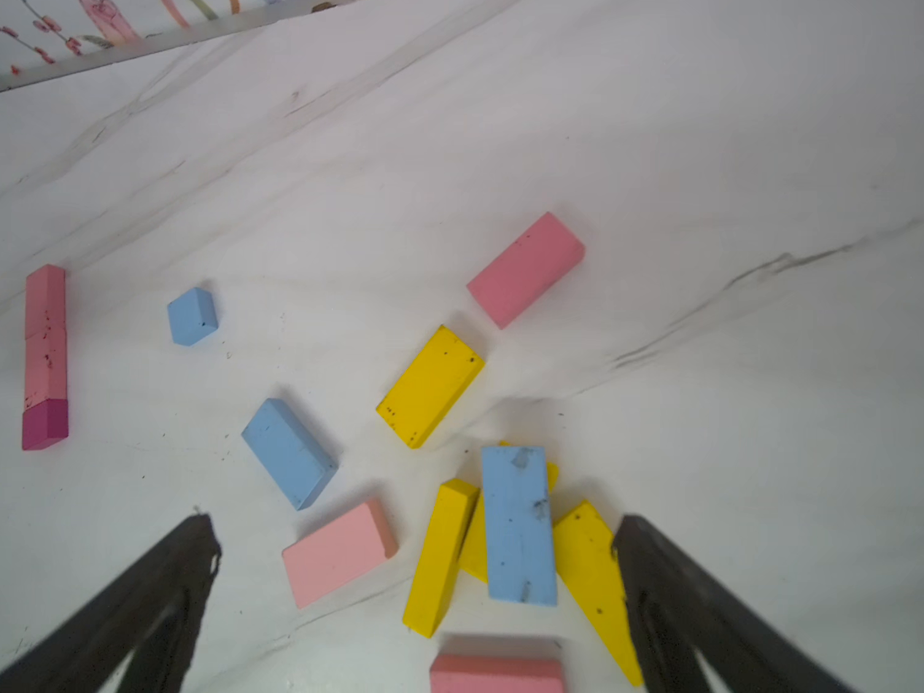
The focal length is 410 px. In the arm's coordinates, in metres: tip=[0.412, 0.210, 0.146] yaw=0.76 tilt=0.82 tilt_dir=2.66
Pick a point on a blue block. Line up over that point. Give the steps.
Blue block: at (517, 525)
Going straight down, the gripper lands at: (487, 496)
Error right in the picture ~ 0.012 m
Error up in the picture ~ -0.010 m
Picture right, in the arm's axes = (cos(yaw), sin(yaw)) = (cos(0.76), sin(0.76)) = (0.725, 0.689)
Picture up, in the arm's axes = (-sin(yaw), cos(yaw)) = (-0.689, 0.725)
Move = error right * picture right + error up * picture up = 0.012 * (0.725, 0.689) + (-0.010) * (-0.689, 0.725) = (0.016, 0.001) m
New position = tip + move = (0.412, 0.210) + (0.016, 0.001) = (0.428, 0.211) m
Length of the move = sqrt(0.016**2 + 0.001**2) = 0.016 m
Already lined up (within 0.02 m)? 0.016 < 0.02, so yes
